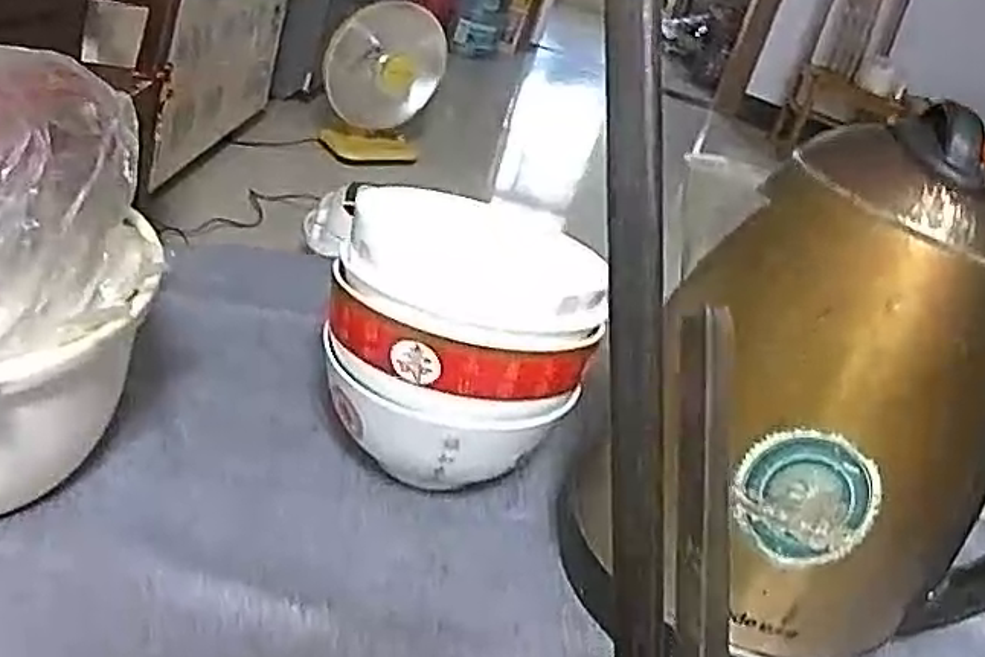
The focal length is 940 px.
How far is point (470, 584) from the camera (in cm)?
37.4
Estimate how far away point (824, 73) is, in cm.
398.7
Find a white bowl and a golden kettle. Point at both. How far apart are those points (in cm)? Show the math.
White bowl: at (424, 448), depth ~ 37.1 cm
Golden kettle: at (898, 339), depth ~ 30.2 cm
Difference in the image plane ~ 17.6 cm
Depth difference = 37.1 - 30.2 = 6.9 cm
Distance = sqrt(difference in the image plane**2 + depth difference**2) = sqrt(17.6**2 + 6.9**2) = 18.9 cm
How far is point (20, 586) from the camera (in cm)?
28.8
